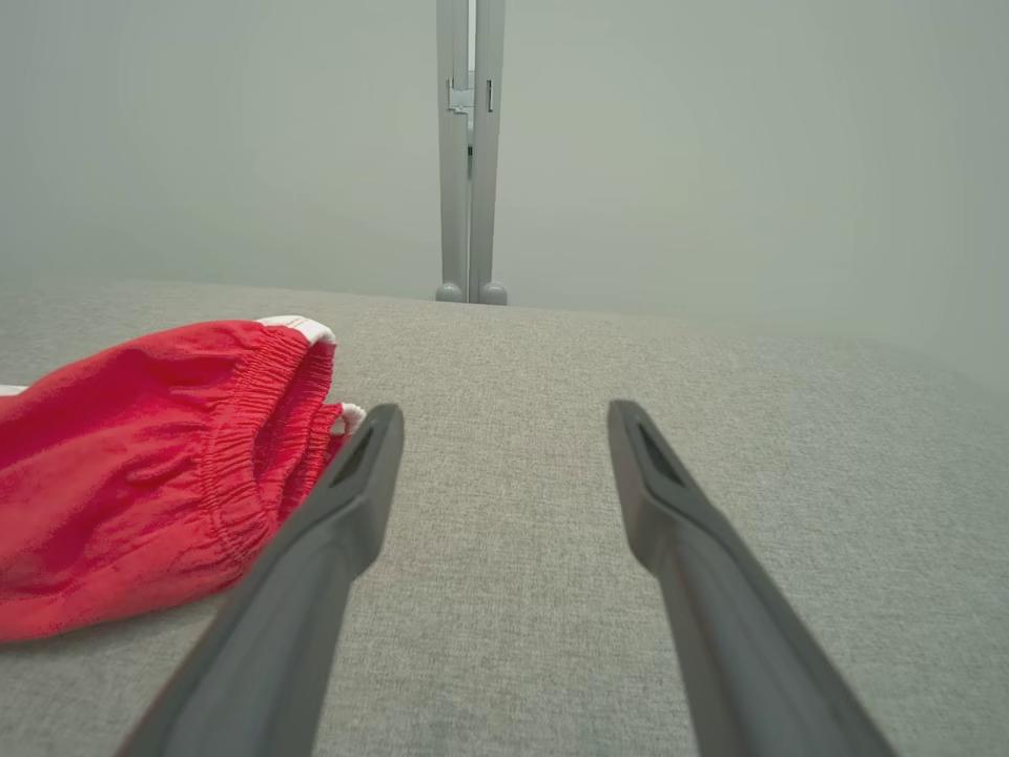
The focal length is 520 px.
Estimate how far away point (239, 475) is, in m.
0.171
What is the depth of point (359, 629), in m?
0.180
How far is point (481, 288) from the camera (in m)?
0.752
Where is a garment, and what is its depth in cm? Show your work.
Position in the image: (45, 508)
Endpoints: (78, 362), (94, 623)
Span in pixels = sqrt((94 - 78)**2 + (623 - 362)**2) = 261 px
True span ~ 8.8 cm
Distance from the camera = focal length * true span / span in pixels = 520 * 8.8 / 261 = 17.5 cm
